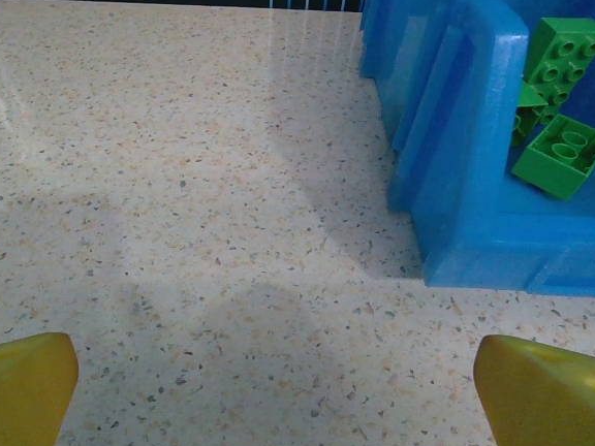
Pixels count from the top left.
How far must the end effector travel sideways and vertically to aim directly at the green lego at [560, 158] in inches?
right: 6.1 in / up: 0.0 in
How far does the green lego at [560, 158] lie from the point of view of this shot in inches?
about 8.5 in
